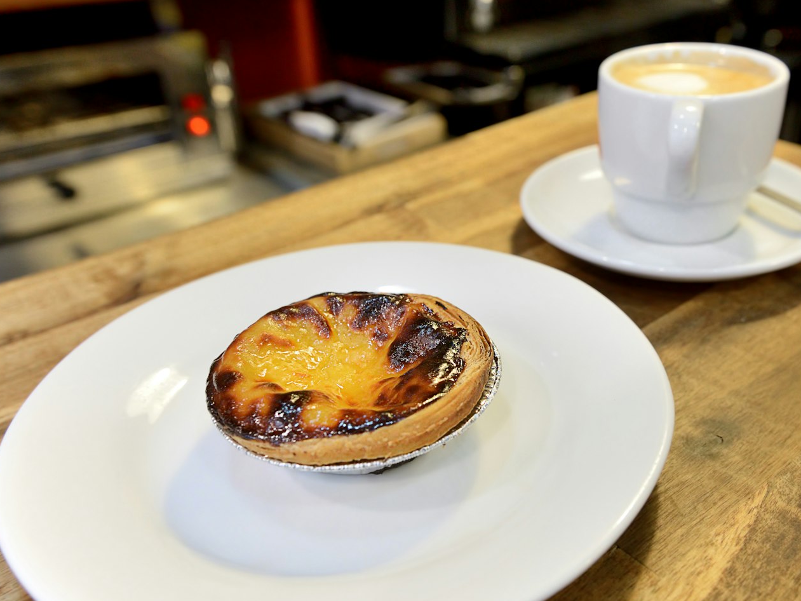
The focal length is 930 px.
Which is nearer to the camera, would you say: the white coffee cup near (686, 142) or the flaky pastry crust near (350, 378)?
flaky pastry crust
Figure out whether the white ceramic plate near (306, 536) or the white saucer near (610, 246) is nearer the camera.
white ceramic plate
What's the distance to the point at (761, 278) from the camera position? I need it in metres. Digits only.
0.373
What's farther from the viewpoint: the point at (51, 313) or the point at (625, 586)?
point at (51, 313)
What's the depth of the point at (469, 474) in this frame? I need it in metres. Digits only.
0.265
What distance separates the white coffee cup near (686, 142) from the white saucer near (610, 246)? I need it in metres. Digits only.
0.057
